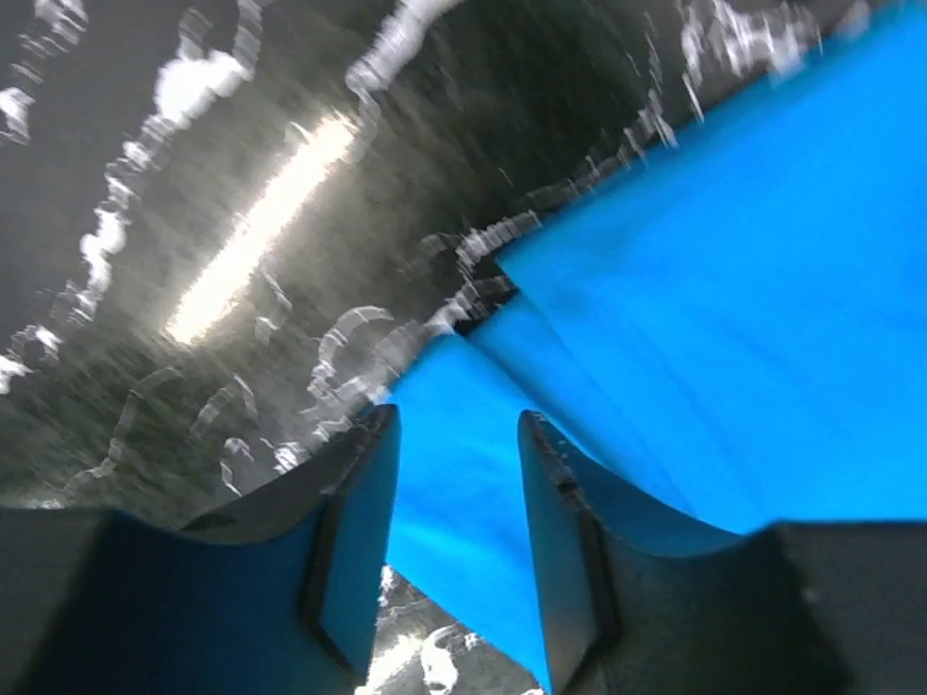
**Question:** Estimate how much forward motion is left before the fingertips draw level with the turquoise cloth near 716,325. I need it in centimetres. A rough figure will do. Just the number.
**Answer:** 5

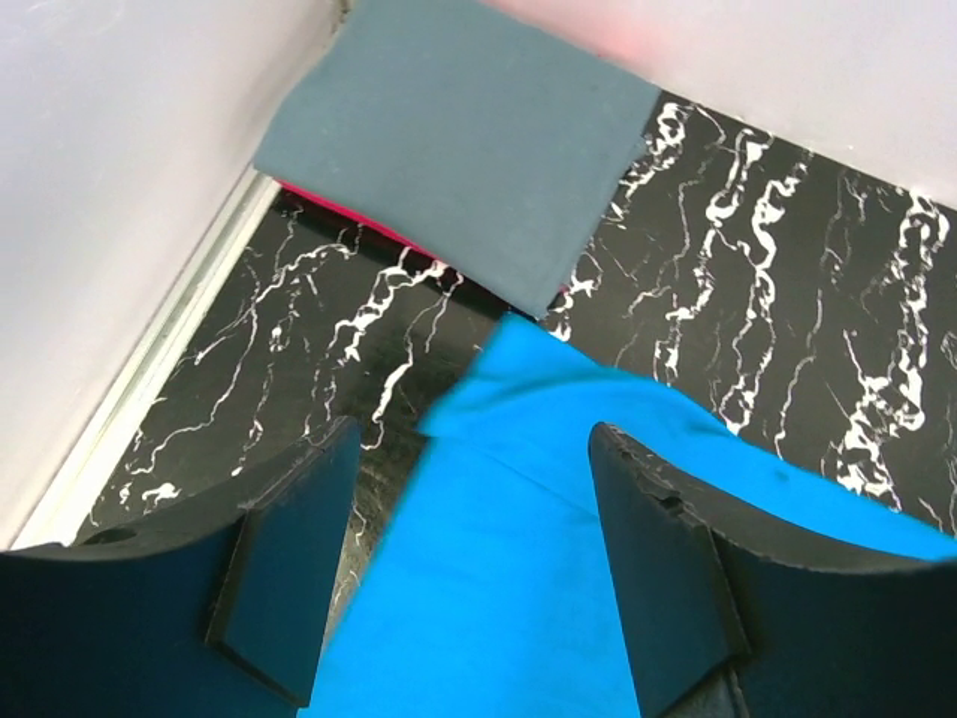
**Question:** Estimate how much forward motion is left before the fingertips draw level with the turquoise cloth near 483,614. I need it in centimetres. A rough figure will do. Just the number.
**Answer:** 4

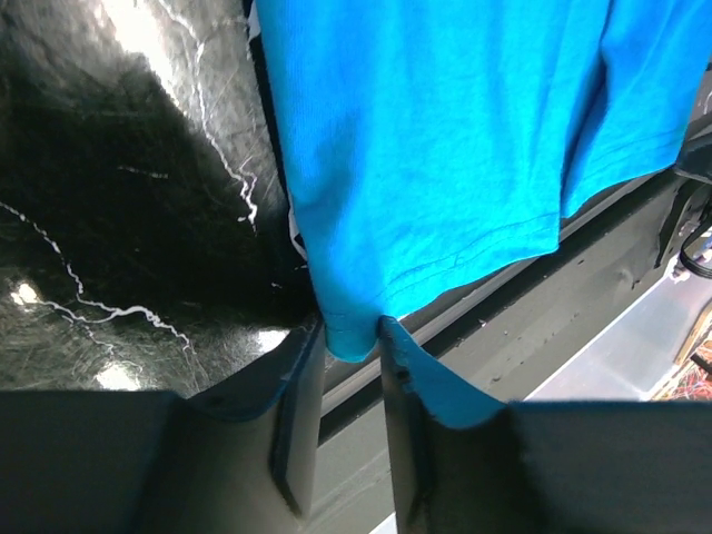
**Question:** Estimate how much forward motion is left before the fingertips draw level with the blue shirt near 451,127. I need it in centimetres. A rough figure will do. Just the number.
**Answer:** 4

